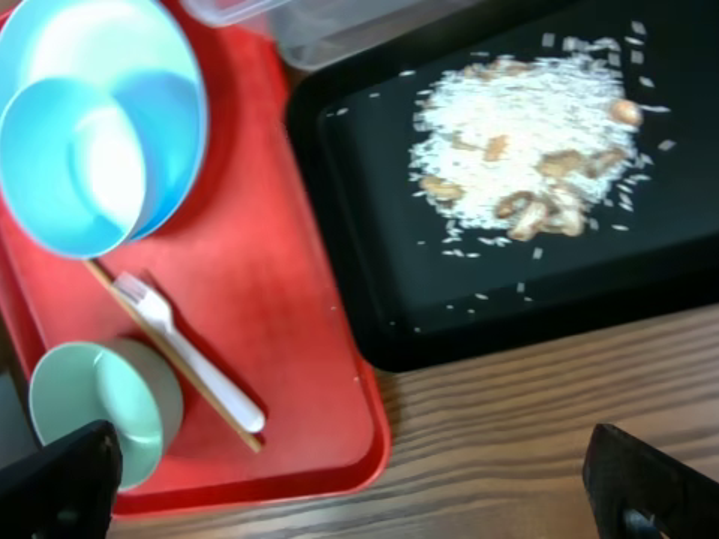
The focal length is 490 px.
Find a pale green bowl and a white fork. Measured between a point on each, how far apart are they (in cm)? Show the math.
Pale green bowl: at (108, 381), depth ≈ 40.5 cm
White fork: at (152, 306), depth ≈ 37.6 cm
Gap in the image plane ≈ 8.2 cm
Depth gap = 40.5 − 37.6 = 2.9 cm
Straight-line distance = √(gap in the image plane² + depth gap²) = √(8.2² + 2.9²) = 8.7 cm
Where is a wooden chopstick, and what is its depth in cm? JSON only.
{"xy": [98, 271], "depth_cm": 38.3}
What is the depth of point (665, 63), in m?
0.27
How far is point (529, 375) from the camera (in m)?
0.32
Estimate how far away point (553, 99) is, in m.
0.28
